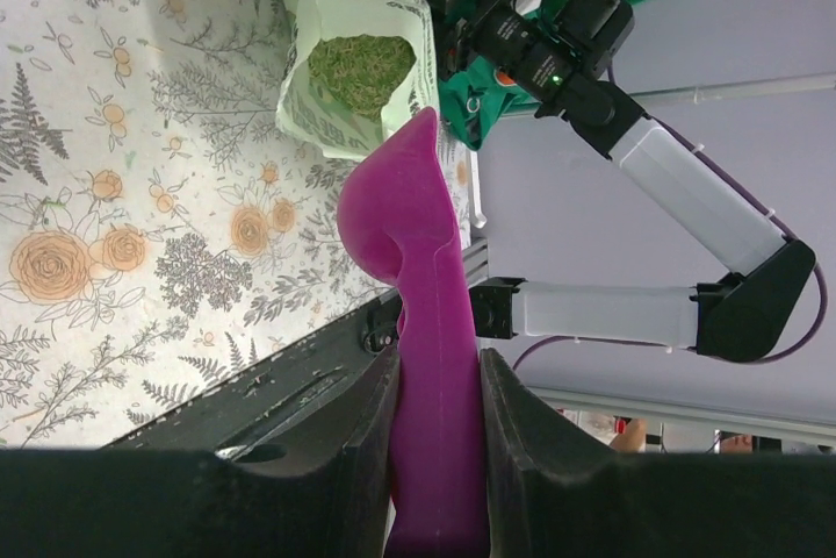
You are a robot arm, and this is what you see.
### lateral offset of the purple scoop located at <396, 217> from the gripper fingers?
Left by 0.7 in

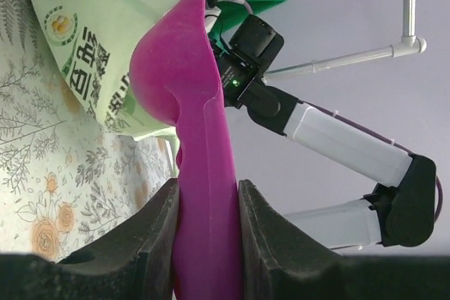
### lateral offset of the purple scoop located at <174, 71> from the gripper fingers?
Left by 0.7 in

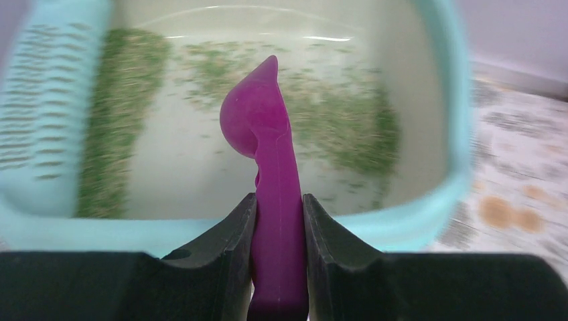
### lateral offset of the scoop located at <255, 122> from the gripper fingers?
Left by 0.6 in

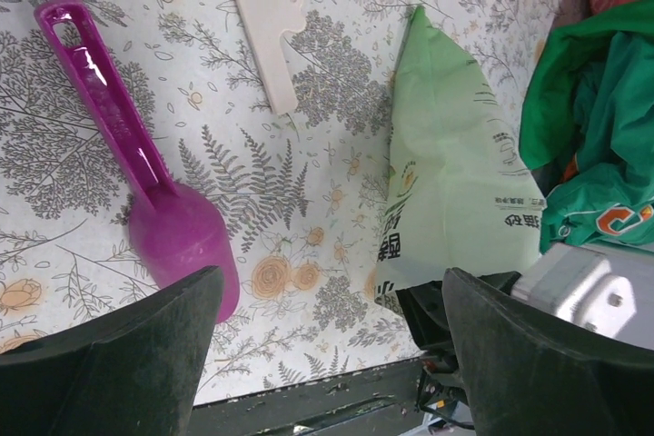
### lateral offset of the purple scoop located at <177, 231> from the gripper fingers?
Left by 3.8 in

